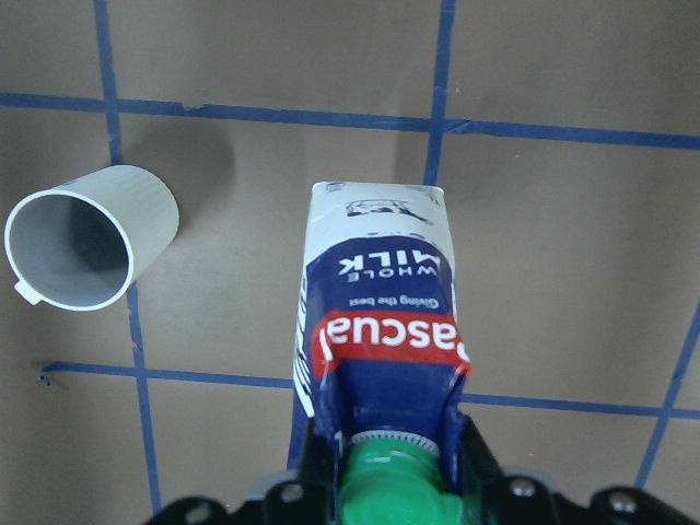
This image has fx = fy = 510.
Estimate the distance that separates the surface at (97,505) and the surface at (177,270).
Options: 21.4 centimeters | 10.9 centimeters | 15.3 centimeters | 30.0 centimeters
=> 30.0 centimeters
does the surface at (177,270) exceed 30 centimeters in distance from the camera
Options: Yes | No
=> Yes
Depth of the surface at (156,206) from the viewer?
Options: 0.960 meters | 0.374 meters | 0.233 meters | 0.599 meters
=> 0.374 meters
